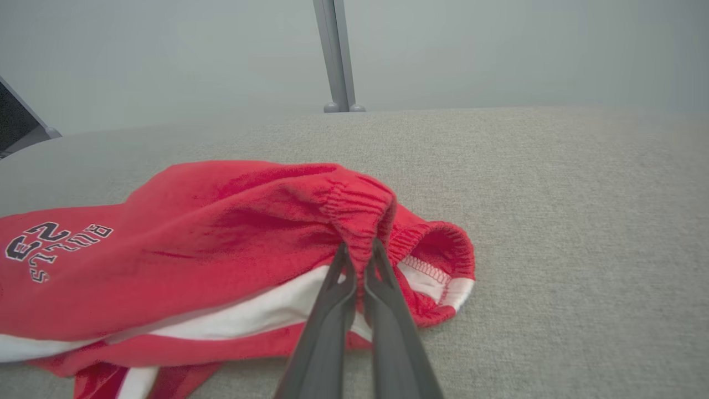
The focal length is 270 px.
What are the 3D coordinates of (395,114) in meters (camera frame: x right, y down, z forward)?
(0.052, -0.130, 0.329)

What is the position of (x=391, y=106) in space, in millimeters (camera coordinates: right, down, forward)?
(89, -264, 625)

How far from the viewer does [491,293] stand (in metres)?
0.152

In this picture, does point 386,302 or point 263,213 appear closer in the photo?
point 386,302

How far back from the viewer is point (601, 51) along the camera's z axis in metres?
0.469

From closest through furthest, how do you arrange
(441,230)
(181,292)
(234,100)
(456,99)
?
(181,292)
(441,230)
(456,99)
(234,100)

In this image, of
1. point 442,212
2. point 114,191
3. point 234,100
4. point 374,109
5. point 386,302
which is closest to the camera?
point 386,302

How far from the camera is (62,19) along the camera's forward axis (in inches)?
23.47

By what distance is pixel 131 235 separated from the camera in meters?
0.151

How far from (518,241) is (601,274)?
0.047 meters

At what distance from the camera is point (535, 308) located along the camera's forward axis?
0.145 m

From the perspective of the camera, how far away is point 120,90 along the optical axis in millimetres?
721

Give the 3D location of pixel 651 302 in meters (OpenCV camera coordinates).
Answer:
(0.162, 0.044, 0.140)

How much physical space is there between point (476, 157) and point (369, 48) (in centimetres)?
43.0

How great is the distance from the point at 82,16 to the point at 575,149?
98.0 cm

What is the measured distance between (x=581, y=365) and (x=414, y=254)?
9.5cm

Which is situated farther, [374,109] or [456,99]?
[374,109]

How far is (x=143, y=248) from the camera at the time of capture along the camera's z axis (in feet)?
0.410

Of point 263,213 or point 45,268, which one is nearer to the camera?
point 263,213

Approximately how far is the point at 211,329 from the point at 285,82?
2.144 feet

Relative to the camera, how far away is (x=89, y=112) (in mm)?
793

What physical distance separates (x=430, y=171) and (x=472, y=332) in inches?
5.37

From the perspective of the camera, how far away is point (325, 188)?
0.112 metres
